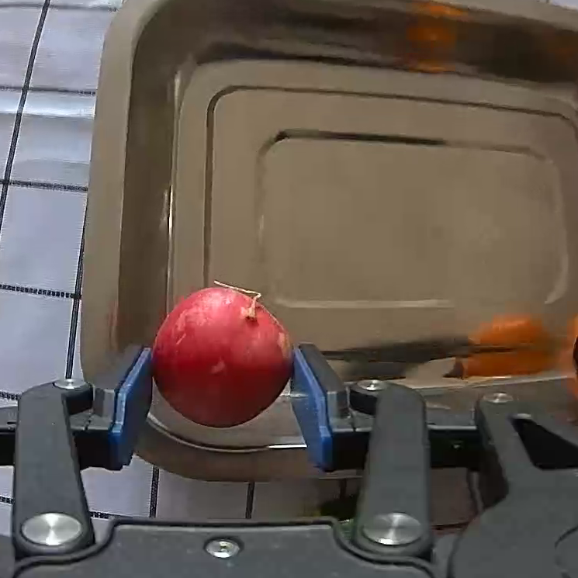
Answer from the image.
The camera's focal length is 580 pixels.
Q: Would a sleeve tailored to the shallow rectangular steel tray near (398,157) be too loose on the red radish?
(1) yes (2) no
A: (1)
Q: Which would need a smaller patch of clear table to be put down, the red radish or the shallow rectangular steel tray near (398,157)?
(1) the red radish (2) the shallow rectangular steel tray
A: (1)
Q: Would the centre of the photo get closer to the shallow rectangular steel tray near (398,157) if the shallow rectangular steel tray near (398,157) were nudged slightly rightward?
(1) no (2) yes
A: (1)
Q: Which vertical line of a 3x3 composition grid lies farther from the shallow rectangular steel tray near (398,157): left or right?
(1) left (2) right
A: (1)
